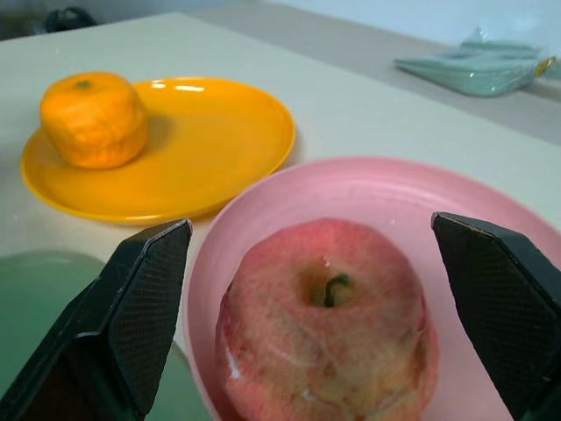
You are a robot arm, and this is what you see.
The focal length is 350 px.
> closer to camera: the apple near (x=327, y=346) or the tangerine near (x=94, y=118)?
the apple
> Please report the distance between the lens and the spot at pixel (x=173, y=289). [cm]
8.3 cm
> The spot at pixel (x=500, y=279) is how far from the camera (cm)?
7.1 cm
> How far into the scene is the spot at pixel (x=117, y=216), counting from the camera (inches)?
7.6 in
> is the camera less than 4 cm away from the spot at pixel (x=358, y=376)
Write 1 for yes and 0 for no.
0
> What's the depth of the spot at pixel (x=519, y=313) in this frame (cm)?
6.6 cm
